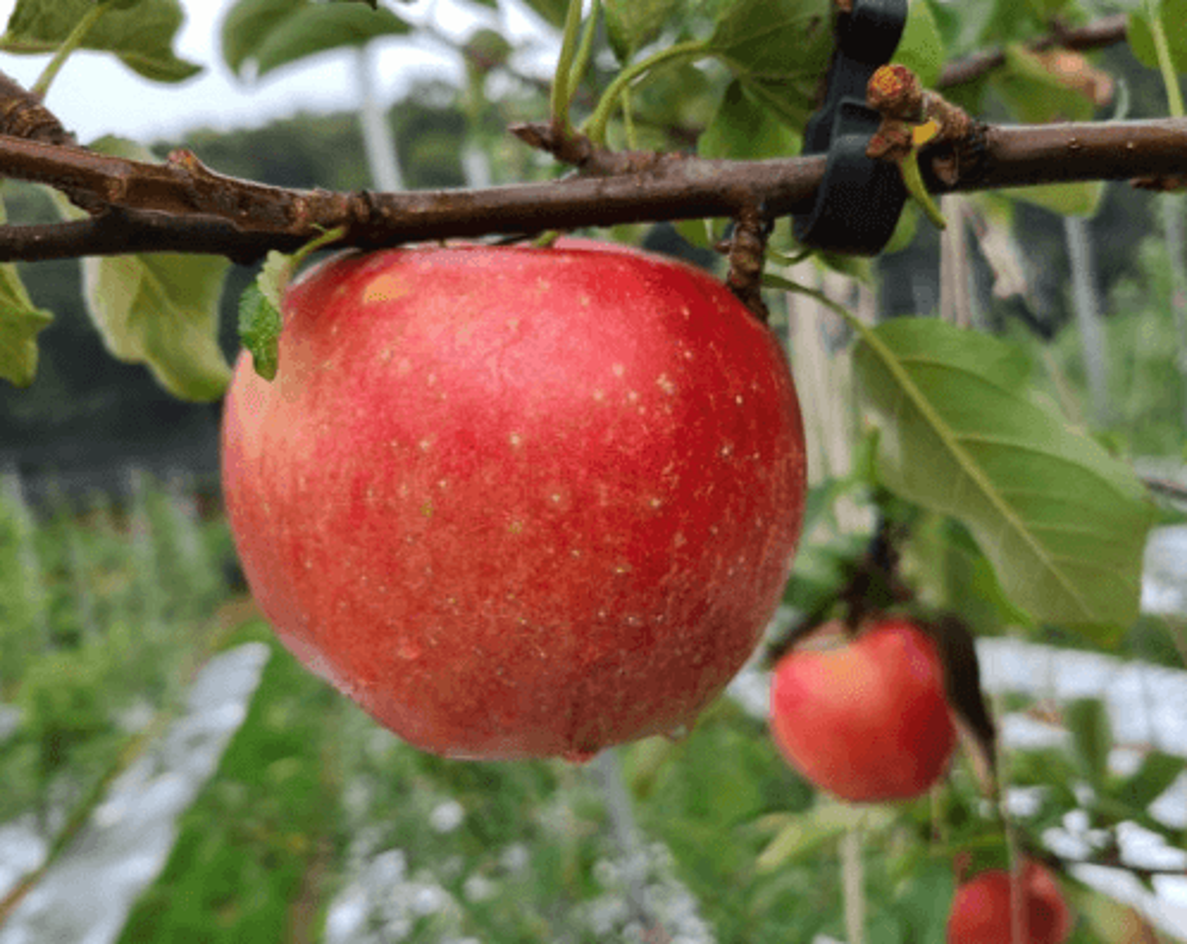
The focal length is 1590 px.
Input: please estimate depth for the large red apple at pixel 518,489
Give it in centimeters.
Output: Roughly 22.5 centimeters.
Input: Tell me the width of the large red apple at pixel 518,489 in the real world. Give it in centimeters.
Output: Roughly 8.4 centimeters.
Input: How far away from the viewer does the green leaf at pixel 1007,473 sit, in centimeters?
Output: Roughly 28.3 centimeters.
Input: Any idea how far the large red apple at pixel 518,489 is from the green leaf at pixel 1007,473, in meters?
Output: Roughly 0.103 meters.
